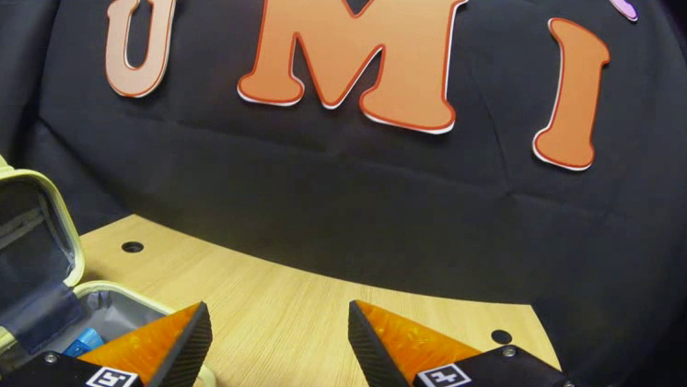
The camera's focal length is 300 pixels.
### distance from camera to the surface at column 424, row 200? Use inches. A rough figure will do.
19 inches

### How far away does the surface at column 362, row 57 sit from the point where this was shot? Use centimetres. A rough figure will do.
40 centimetres

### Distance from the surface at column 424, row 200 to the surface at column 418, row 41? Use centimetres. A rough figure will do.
28 centimetres

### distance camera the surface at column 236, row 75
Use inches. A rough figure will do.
17 inches

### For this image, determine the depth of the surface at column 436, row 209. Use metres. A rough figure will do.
0.49 metres

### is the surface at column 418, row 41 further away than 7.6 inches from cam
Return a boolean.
true

